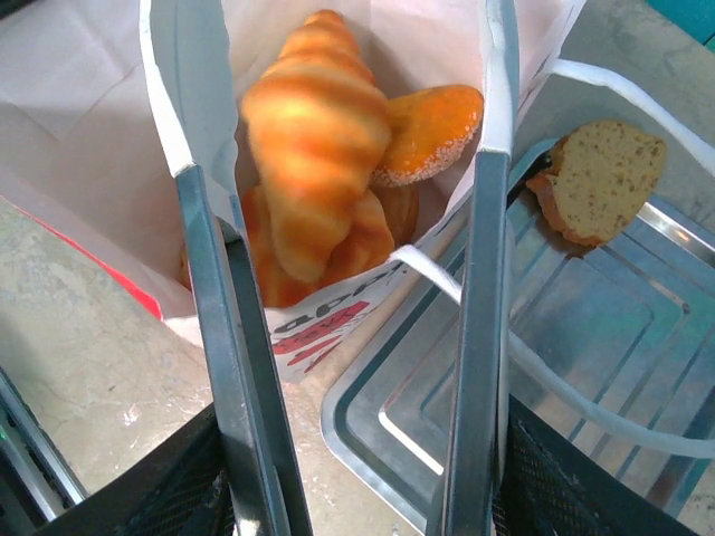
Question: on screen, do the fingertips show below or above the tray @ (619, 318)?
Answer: below

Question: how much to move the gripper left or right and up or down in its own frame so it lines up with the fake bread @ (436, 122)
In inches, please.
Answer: right: 1.6, then up: 1.1

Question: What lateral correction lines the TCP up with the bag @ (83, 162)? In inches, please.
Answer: left: 4.9

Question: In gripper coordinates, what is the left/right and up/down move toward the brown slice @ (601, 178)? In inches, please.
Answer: right: 8.0, then down: 1.3

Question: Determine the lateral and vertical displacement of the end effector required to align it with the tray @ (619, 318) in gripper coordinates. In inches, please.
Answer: right: 8.7, then down: 5.5

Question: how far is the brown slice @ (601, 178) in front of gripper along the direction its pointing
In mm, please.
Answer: 299

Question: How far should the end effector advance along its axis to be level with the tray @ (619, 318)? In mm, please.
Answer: 243

